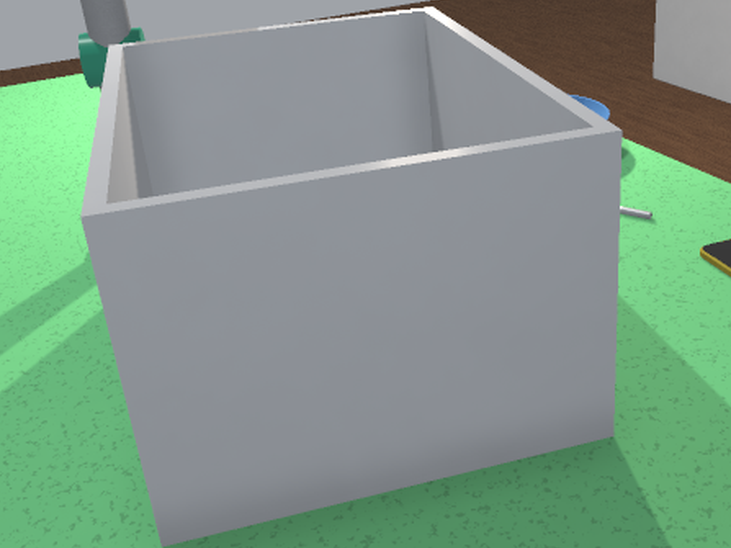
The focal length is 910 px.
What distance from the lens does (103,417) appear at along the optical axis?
0.700m

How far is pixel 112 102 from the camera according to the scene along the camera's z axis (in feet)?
2.152

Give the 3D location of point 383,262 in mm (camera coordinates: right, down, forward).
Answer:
(10, -7, 520)

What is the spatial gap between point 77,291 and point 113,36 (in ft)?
0.804

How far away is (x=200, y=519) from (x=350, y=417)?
0.110 m

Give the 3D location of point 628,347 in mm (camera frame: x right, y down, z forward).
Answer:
(208, 58, 709)

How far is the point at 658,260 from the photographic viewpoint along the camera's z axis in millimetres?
830

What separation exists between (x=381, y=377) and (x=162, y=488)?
0.143m

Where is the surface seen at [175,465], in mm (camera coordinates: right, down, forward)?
(-110, 111, 550)

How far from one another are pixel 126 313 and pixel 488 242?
0.671ft

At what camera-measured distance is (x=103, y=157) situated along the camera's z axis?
1.805 feet

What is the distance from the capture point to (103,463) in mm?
652

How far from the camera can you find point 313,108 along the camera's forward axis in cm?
87.3

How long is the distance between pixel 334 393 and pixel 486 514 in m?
0.121

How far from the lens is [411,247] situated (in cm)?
52.0

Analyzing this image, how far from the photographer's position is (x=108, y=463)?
65.1 cm

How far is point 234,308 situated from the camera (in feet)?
1.683
